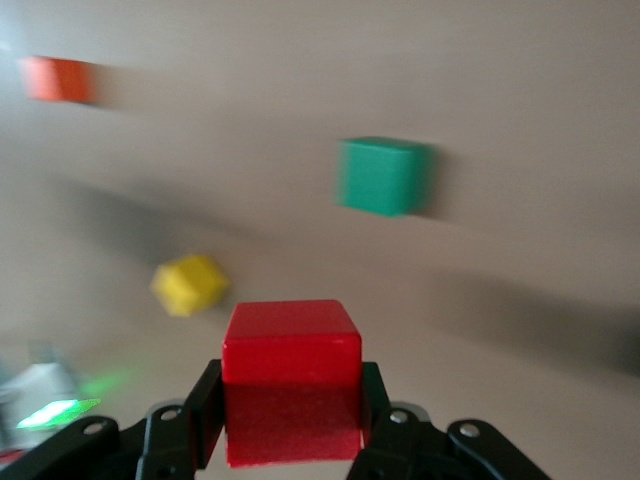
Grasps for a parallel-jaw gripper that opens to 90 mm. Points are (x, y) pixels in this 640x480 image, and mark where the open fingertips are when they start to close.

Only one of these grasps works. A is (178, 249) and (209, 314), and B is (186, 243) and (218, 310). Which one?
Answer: A

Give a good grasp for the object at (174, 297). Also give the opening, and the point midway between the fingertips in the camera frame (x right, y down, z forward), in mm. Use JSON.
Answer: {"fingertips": [[175, 256], [209, 308]], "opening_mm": 77, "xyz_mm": [-156, 49, 463]}

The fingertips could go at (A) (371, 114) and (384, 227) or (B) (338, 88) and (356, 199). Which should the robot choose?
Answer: A

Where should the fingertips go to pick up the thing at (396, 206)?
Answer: [[376, 227], [400, 113]]

